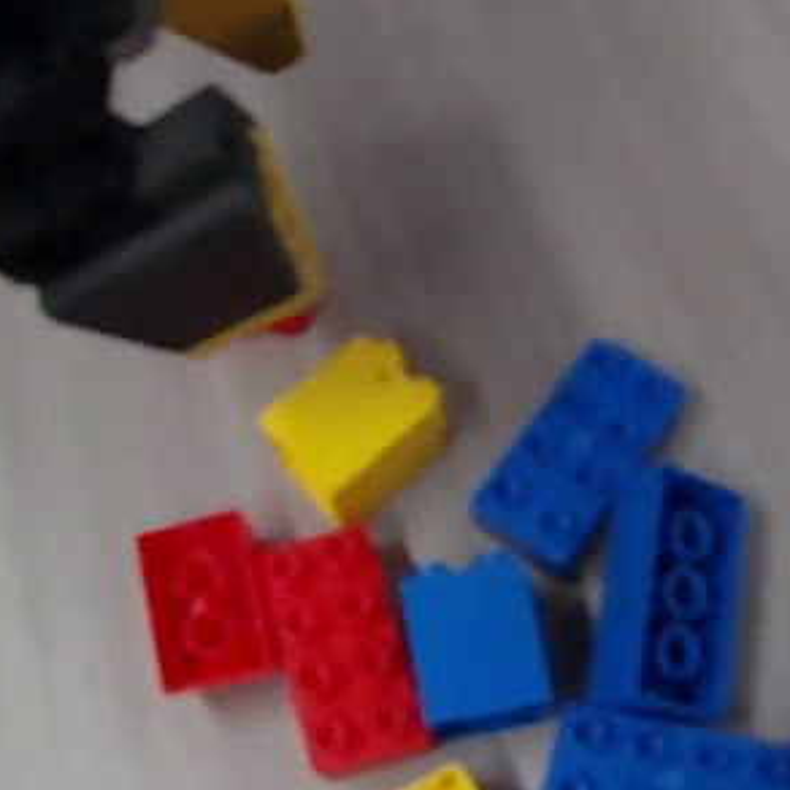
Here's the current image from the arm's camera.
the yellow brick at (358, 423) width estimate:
4.3 centimetres
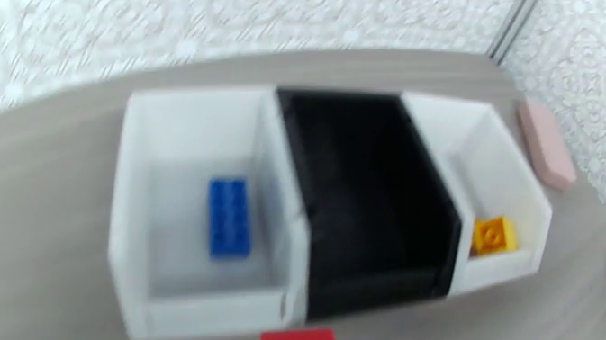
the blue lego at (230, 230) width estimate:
3.1 centimetres
